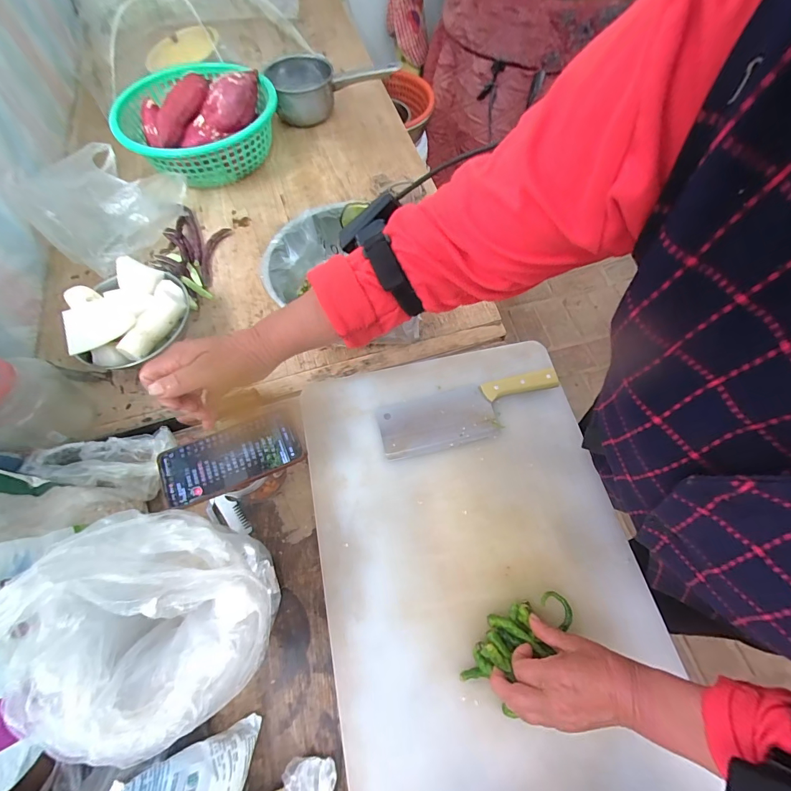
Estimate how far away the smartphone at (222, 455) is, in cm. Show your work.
Edges: (161, 487), (299, 437)
True size across the line of sight ≈ 17.5 cm
Size in pixels = √((299 − 161)² + (487 − 437)²) = 147 px
Focal length ≈ 370 px
Distance from the camera = focal length × true size / size in pixels = 370 × 17.5 / 147 = 44.0 cm
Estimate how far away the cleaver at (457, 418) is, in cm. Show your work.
Edges: (379, 430), (559, 385)
True size across the line of sight ≈ 27.4 cm
Size in pixels = √((559 − 379)² + (430 − 385)²) = 186 px
Distance from the camera = focal length × true size / size in pixels = 370 × 27.4 / 186 = 54.5 cm
